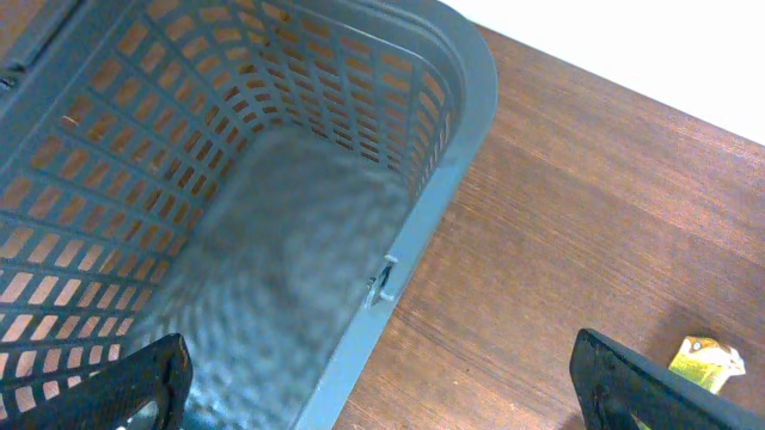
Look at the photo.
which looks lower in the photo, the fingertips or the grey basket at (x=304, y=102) the fingertips
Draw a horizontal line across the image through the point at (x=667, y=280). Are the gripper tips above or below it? below
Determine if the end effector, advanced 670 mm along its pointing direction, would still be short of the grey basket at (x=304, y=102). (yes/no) no
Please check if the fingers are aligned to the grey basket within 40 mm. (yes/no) no
